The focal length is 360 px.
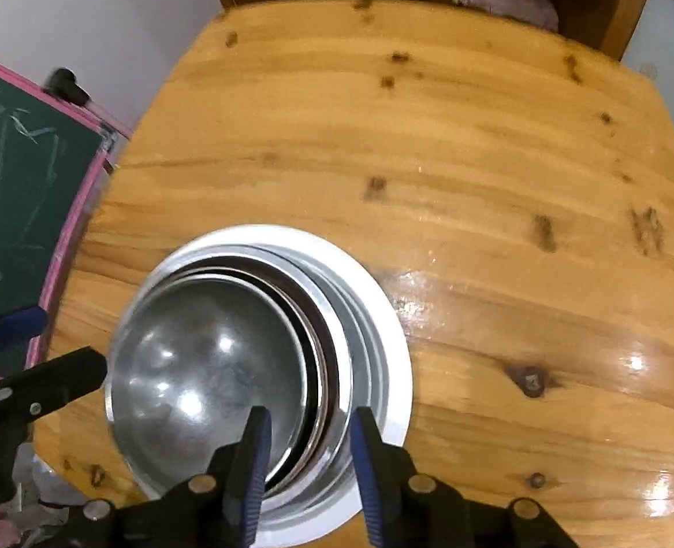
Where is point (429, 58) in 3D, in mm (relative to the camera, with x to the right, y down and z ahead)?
(102, -234, 319)

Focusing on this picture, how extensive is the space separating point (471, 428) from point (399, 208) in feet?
0.54

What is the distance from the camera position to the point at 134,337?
0.16m

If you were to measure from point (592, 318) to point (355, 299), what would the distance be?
0.18m

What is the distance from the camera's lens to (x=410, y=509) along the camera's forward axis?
0.07m

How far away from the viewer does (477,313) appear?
22.6 cm

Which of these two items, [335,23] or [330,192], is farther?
[335,23]

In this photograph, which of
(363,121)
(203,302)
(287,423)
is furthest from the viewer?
(363,121)

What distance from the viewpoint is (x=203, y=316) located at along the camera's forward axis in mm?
165

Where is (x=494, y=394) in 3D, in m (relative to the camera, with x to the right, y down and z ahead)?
(0.105, 0.076, 0.207)

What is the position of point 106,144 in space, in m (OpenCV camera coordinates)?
(-0.422, -0.263, 0.530)

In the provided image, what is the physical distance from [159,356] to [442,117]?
0.952ft

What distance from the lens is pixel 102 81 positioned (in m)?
0.74

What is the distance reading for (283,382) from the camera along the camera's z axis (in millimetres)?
149

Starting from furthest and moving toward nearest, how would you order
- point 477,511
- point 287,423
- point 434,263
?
point 434,263, point 287,423, point 477,511

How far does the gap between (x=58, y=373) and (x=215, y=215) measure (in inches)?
7.97

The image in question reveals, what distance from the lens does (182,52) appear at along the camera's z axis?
103.7cm

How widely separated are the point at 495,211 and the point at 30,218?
2.129ft

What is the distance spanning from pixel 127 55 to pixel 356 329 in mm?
1131

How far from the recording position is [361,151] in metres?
0.28

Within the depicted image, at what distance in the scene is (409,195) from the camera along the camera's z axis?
263 mm

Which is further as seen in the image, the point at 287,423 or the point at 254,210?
the point at 254,210

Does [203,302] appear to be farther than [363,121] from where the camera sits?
No
